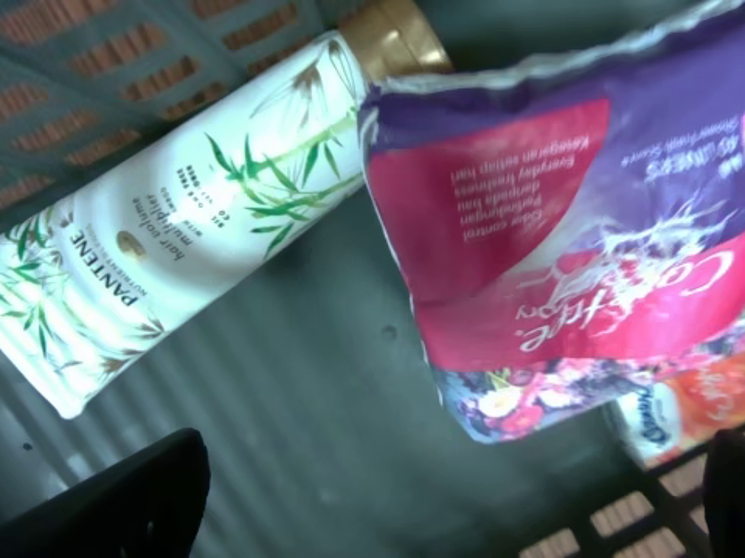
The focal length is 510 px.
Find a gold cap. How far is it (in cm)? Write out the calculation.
Position in the image: (388, 33)
Edge pixels: (361, 67), (429, 25)
Size in pixels = √((429 − 361)² + (67 − 25)²) = 80 px
True size ≈ 3.0 cm
Distance = focal length × true size ÷ size in pixels = 510 × 3.0 ÷ 80 = 19.1 cm
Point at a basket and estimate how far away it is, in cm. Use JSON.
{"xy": [349, 473], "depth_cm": 24.2}
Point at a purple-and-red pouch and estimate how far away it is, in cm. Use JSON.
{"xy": [578, 172], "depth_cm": 14.6}
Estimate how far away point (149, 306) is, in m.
0.199
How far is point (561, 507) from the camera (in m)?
0.247
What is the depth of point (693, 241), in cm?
16.3
